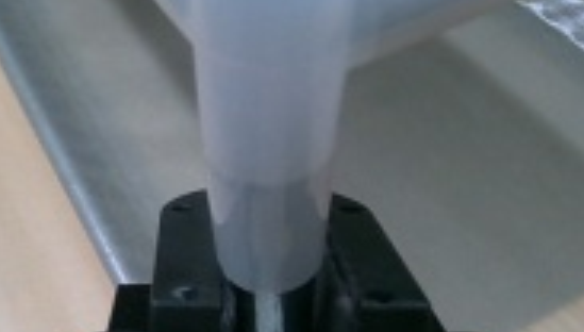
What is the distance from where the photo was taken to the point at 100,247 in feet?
0.87

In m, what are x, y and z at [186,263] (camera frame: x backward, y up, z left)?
(-0.082, -0.012, 0.013)

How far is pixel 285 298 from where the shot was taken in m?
0.08

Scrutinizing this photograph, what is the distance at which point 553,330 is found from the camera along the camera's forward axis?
0.25 m

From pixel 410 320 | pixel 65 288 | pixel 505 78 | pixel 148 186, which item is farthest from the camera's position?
pixel 505 78

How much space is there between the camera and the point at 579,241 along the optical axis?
10.88 inches

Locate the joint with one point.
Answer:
(276, 49)

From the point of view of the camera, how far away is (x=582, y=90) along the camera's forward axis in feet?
1.08

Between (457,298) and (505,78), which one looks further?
(505,78)

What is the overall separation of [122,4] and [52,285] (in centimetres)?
17.4

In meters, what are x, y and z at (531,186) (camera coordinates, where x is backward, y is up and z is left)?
(-0.293, -0.009, -0.094)

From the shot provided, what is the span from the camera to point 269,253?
0.08 meters

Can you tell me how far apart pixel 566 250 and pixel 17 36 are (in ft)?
0.90

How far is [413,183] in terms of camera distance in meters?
0.29

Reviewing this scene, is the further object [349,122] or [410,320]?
[349,122]

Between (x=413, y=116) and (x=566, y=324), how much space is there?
0.11m

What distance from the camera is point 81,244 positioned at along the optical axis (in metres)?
0.27

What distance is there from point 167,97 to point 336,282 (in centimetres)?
25.3
